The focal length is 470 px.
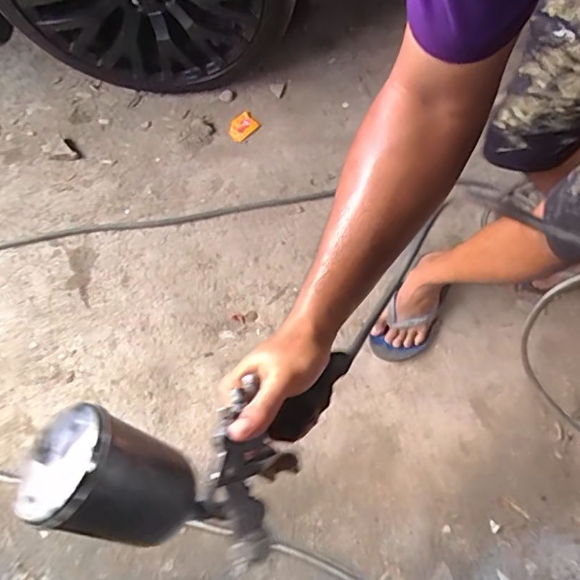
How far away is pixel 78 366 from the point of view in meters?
1.121

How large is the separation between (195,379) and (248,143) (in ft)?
2.100

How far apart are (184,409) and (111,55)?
90.1cm

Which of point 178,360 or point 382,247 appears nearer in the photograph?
point 382,247

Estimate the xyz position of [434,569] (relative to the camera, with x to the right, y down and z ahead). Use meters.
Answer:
(0.296, 0.572, 0.970)

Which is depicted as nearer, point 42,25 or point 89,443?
point 89,443

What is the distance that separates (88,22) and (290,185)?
1.992 feet

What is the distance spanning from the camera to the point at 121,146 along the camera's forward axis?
1326 mm

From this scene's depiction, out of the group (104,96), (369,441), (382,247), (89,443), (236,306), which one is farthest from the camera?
(104,96)

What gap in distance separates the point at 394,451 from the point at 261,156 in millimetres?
806

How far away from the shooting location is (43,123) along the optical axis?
4.434 feet

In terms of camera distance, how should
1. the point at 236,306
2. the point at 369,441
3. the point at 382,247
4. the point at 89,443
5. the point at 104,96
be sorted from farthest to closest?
the point at 104,96
the point at 236,306
the point at 369,441
the point at 382,247
the point at 89,443

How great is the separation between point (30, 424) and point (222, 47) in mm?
1012

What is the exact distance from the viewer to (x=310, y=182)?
1231 millimetres

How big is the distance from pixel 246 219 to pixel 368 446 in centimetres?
62.2

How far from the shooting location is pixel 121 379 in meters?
1.106

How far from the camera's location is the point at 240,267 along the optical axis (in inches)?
46.30

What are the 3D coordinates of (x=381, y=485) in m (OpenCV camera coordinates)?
(0.195, 0.417, 1.013)

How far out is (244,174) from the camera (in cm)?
125.8

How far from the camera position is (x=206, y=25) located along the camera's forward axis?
1.138m

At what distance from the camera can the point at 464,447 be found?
3.356ft

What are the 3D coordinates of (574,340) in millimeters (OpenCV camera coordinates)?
(670, 119, 1107)

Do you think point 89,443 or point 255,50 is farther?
point 255,50
